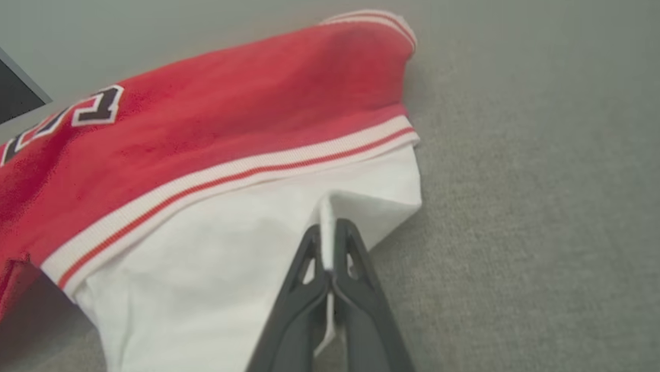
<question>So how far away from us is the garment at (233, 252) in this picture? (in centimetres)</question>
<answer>Maybe 12.6 centimetres.</answer>
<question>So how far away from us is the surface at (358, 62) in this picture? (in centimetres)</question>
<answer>Maybe 16.2 centimetres.</answer>
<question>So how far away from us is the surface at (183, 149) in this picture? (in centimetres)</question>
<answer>Maybe 15.3 centimetres.</answer>
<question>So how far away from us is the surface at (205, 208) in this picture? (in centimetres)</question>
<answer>Maybe 13.3 centimetres.</answer>
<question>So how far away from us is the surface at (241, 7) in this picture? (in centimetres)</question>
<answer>Maybe 65.5 centimetres.</answer>
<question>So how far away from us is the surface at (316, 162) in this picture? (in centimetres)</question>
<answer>Maybe 15.4 centimetres.</answer>
